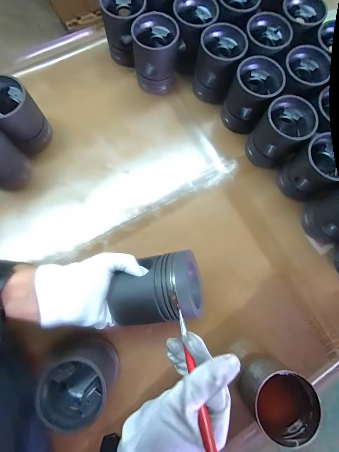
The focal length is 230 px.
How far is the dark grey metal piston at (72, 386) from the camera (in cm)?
36.0
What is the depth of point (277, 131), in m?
0.42
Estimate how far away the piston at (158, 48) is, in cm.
50.2
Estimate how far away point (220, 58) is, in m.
0.46
